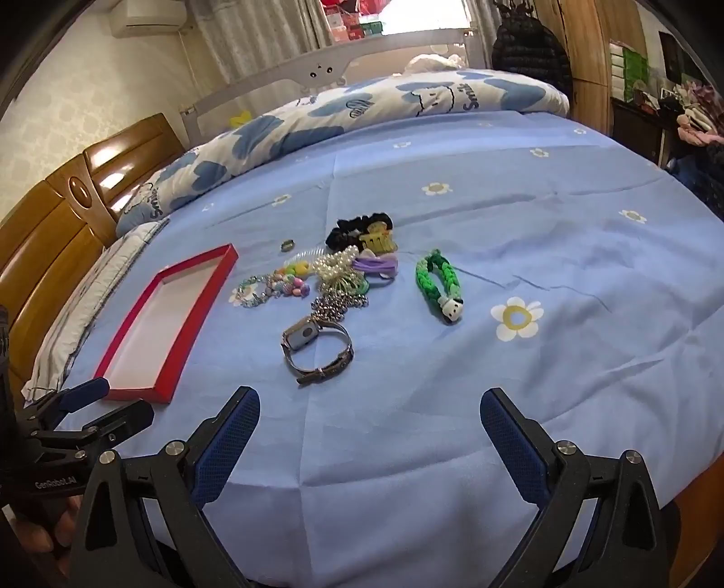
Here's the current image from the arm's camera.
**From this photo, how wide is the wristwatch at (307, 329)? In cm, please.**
6.2 cm

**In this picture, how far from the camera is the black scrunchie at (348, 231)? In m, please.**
0.377 m

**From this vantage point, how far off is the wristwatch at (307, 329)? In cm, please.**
25.9 cm

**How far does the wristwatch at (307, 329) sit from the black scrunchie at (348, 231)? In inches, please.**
6.9 in

